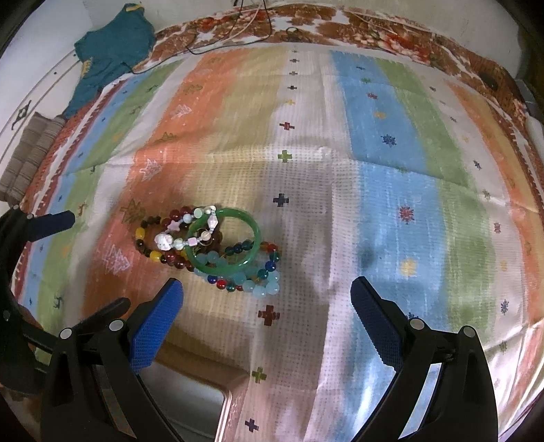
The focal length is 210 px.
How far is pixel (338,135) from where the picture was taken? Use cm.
25.3 centimeters

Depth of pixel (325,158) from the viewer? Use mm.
229 millimeters

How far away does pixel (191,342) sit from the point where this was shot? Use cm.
17.2 centimeters

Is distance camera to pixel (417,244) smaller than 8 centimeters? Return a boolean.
false

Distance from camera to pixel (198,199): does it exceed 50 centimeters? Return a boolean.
false

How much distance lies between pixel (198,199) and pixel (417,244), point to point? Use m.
0.249 meters

